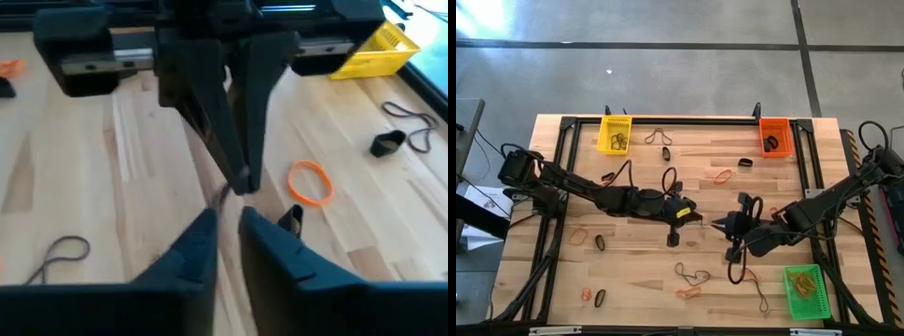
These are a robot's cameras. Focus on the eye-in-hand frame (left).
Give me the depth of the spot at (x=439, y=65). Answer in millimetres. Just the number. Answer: 2321
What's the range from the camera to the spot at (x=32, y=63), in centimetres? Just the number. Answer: 43.8
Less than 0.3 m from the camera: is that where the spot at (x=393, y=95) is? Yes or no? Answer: no
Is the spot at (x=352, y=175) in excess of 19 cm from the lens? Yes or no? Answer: yes
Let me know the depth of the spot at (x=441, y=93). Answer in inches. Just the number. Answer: 19.9
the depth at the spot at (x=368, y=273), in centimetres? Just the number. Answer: 32.1
